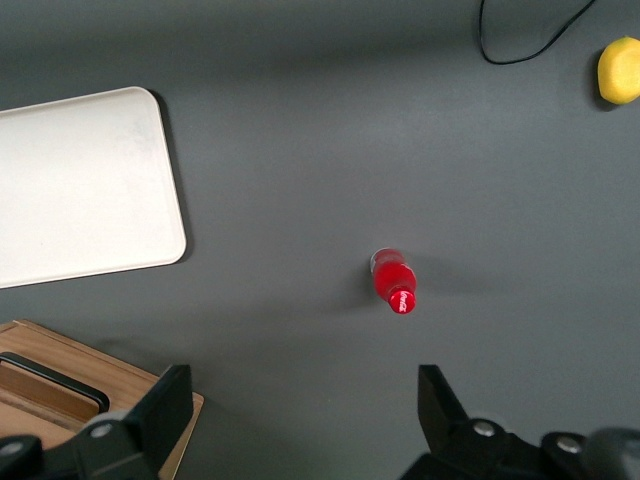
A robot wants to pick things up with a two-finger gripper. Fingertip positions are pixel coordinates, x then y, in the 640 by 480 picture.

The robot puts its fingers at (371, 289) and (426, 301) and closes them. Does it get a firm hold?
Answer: Yes

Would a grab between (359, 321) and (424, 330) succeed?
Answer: No

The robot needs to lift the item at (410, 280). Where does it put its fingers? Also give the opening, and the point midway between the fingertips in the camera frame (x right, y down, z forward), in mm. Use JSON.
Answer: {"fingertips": [[374, 310], [426, 276]], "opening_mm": 71, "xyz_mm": [86, 60, 439]}

